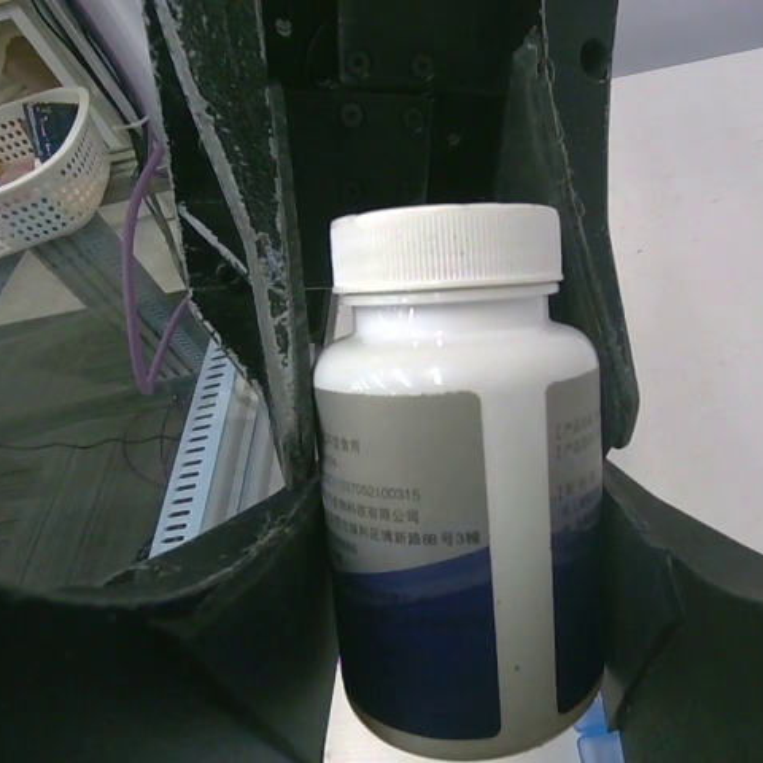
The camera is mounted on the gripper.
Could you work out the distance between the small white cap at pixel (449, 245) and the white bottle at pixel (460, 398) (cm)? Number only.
2.2
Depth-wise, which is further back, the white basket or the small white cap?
white basket
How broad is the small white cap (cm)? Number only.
1.2
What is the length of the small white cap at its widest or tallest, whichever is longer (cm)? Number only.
3.6
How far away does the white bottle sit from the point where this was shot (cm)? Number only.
8.6
